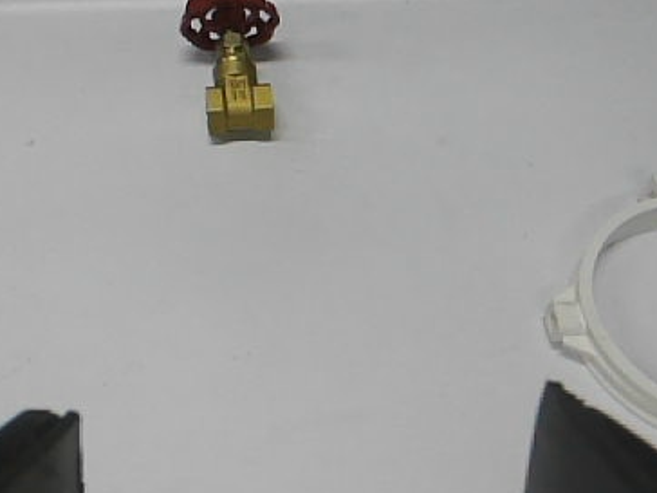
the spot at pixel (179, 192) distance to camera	438 mm
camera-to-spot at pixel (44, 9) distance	503 mm
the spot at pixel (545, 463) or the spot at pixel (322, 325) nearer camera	the spot at pixel (545, 463)
